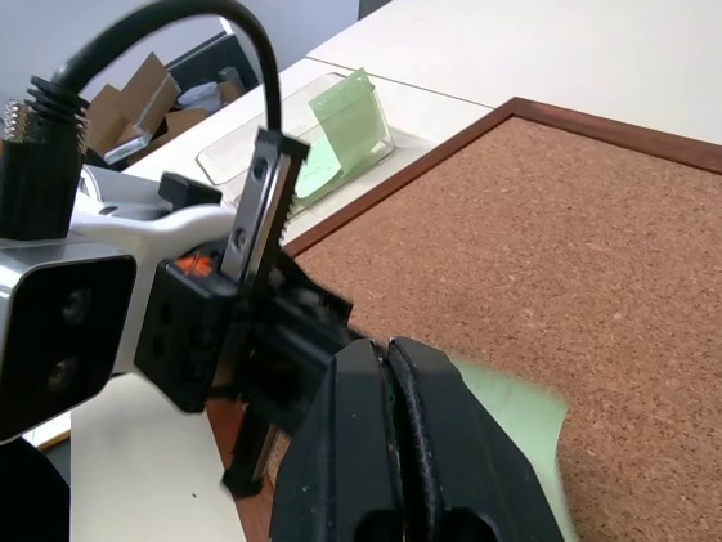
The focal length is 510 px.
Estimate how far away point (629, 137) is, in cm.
28.5
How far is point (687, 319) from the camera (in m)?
0.195
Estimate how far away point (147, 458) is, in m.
0.282
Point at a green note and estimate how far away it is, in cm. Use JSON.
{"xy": [348, 115], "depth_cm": 38.9}
